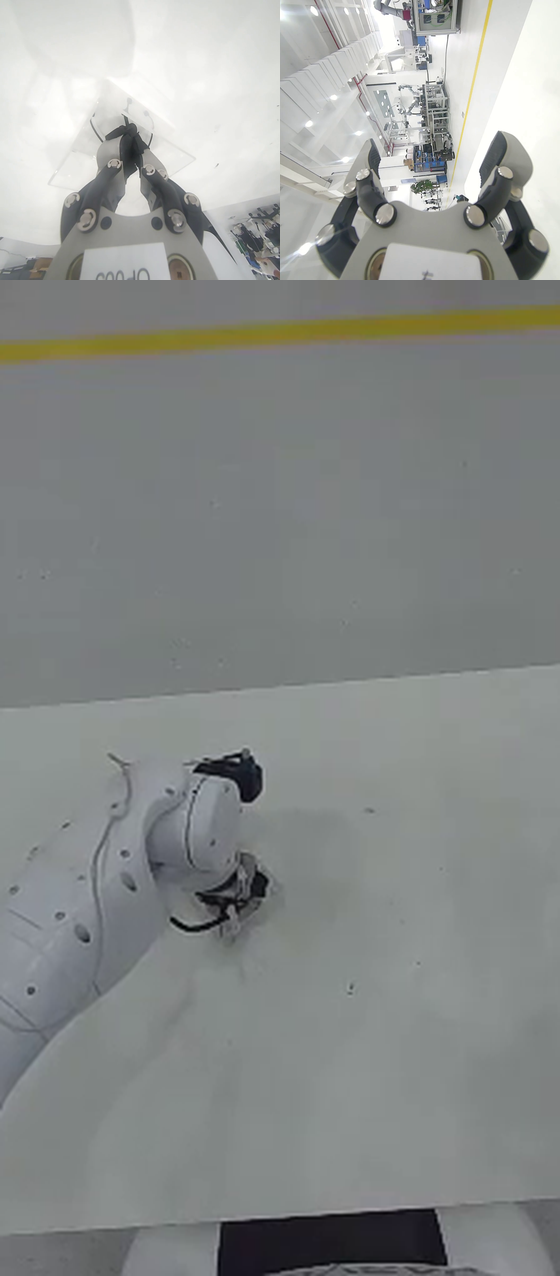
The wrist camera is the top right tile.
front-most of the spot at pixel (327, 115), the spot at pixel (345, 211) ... the spot at pixel (345, 211)
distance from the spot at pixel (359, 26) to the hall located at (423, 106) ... 3.48 m
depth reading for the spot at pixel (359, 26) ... 3.97 m
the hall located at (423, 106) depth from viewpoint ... 4.18 m
